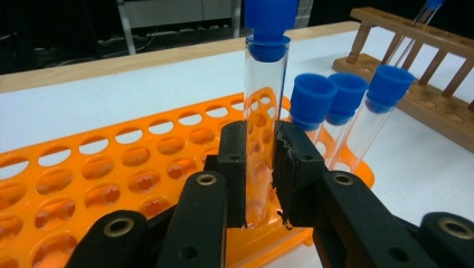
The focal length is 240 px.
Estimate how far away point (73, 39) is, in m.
1.43
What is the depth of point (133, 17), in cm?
147.6
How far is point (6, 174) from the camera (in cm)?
19.7
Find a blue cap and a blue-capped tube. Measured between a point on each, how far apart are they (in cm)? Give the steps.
Blue cap: at (314, 89), depth ≈ 9.2 cm
Blue-capped tube: at (392, 80), depth ≈ 10.6 cm
Gap across the image ≈ 4.0 cm
Depth gap = 10.6 − 9.2 = 1.4 cm
Distance = √(gap across the image² + depth gap²) = √(4.0² + 1.4²) = 4.2 cm
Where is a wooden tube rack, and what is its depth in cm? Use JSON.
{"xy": [429, 103], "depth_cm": 28.8}
